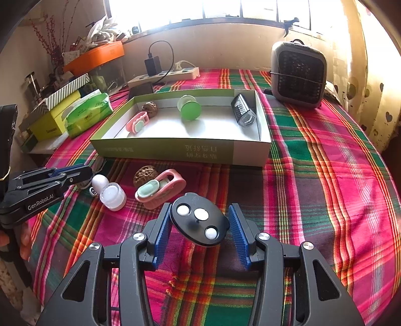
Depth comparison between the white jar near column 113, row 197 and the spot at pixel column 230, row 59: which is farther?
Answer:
My answer is the spot at pixel column 230, row 59.
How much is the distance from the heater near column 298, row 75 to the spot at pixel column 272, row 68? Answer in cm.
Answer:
5.4cm or so.
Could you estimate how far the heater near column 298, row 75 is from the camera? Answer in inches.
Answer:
Maybe 8.2in.
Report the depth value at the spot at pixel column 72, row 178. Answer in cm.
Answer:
Its depth is about 14.3cm.
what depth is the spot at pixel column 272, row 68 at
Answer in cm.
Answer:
It's about 23.3cm away.
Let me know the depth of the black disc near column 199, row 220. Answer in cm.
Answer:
About 10.3cm.
